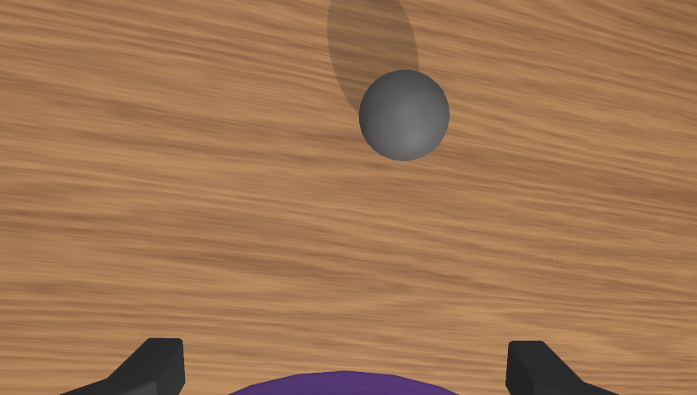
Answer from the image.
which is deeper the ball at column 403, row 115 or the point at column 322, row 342 the point at column 322, row 342
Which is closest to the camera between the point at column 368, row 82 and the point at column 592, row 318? the point at column 368, row 82
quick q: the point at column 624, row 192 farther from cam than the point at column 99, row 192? yes
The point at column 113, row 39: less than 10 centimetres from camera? no
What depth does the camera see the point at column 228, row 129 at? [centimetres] 24.6 centimetres
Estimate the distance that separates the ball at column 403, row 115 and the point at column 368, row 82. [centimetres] 4.5 centimetres
